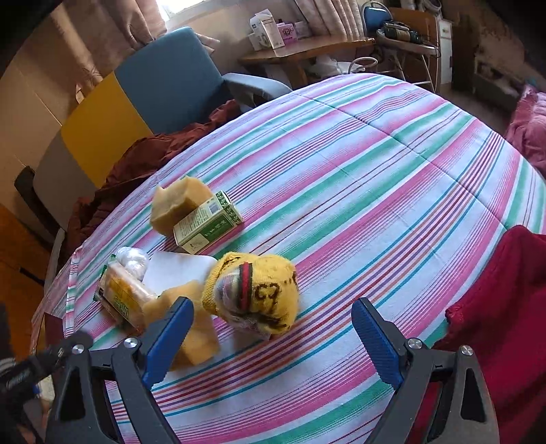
Camera distance of the surface at column 412, row 306 in centimeters?
12.8 cm
Work out how far the surface at column 213, row 212 is from the camera's viewpoint. I need it in centimeters.
20.4 cm
how far behind the surface at column 233, row 176, depth-wise, is the surface at column 116, row 169 in centimeters?
16.6 cm
Tell me how far into the scene the surface at column 430, row 175 sits, measured from the camera. I need it in centimeters.
17.7 cm
Where along the depth axis is the surface at column 310, row 349, counting from the camera in centimeters?
14.0 cm
